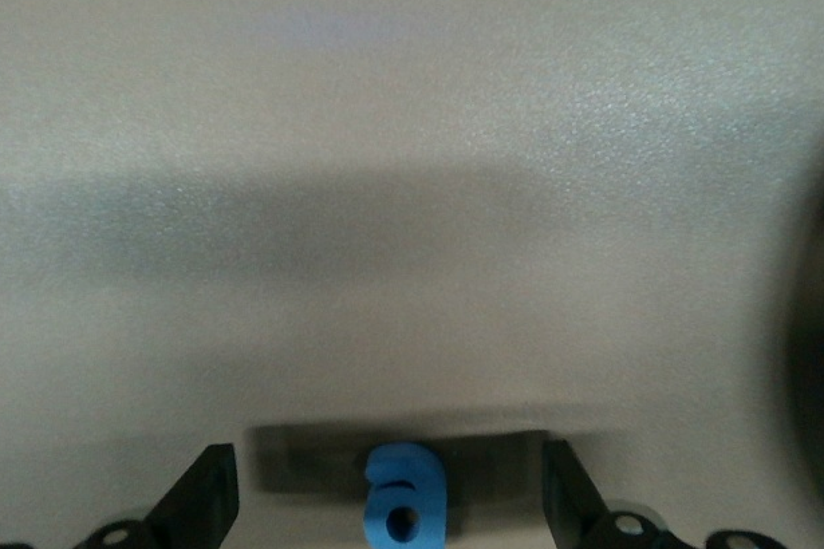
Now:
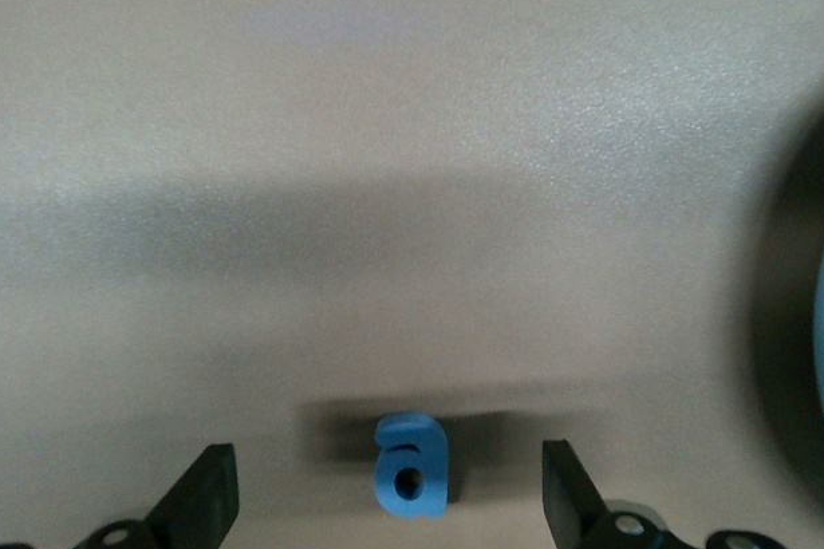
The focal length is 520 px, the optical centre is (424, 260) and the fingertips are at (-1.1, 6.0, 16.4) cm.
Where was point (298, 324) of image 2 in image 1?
[281, 344]
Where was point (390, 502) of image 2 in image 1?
[382, 545]
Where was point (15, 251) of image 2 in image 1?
out of view
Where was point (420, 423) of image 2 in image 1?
[415, 456]
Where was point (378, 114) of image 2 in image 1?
[372, 109]
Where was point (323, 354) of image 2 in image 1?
[309, 377]
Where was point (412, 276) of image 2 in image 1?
[408, 293]
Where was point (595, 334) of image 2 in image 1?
[613, 359]
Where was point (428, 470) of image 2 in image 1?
[423, 509]
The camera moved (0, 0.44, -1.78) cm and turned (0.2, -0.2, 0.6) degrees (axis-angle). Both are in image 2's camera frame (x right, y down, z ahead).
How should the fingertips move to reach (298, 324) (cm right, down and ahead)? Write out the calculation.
In image 1: (281, 344)
Lens distortion: small
With the camera's turn undone = (281, 344) rotated by (-0.2, 0.2, -0.6) degrees = (284, 347)
Shift in y = 347 − 324 = 23 px
Pixels from centre = 347 − 260 = 87 px
Depth = (focal length × move down − pixels from centre × move ahead) / shift = (520 × 0.44 − 87 × (-1.78)) / 23 = (228.8 − (-154.86)) / 23 = 383.66 / 23 = 16.7 cm
Right of the camera = (x − centre x) × depth / focal length = (298 − 424) × 16.7 / 520 = -4.0 cm
Down from the camera = (y − centre y) × depth / focal length = (324 − 260) × 16.7 / 520 = 2.1 cm
From the fingertips = (right, down, depth) − fingertips = (-4.0, 2.1, 16.7) − (-1.1, 6.0, 16.4) = (-2.9, -3.9, 0.3) cm
Would closing now pinch that exact spot? no
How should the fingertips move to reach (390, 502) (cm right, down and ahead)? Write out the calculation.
In image 1: (382, 545)
Lens distortion: small
With the camera's turn undone = (382, 545) rotated by (-0.2, 0.2, -0.6) degrees = (387, 548)
Shift in y = 548 − 502 = 46 px
Pixels from centre = 548 − 260 = 288 px
Depth = (focal length × move down − pixels from centre × move ahead) / shift = (520 × 0.44 − 288 × (-1.78)) / 46 = (228.8 − (-512.64)) / 46 = 741.44 / 46 = 16.1 cm
Right of the camera = (x − centre x) × depth / focal length = (390 − 424) × 16.1 / 520 = -1.1 cm
Down from the camera = (y − centre y) × depth / focal length = (502 − 260) × 16.1 / 520 = 7.5 cm
From the fingertips = (right, down, depth) − fingertips = (-1.1, 7.5, 16.1) − (-1.1, 6.0, 16.4) = (0.0, 1.5, -0.3) cm
Would closing now pinch that exact spot? maybe
